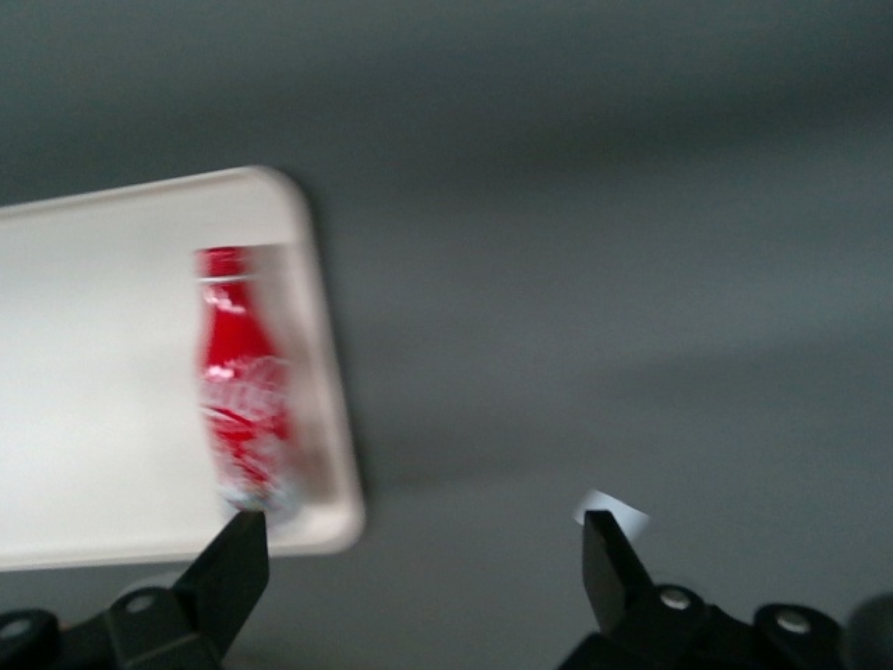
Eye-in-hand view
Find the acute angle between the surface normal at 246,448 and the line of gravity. ~13 deg
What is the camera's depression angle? ~77 deg
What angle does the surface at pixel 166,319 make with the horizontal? ~1 deg
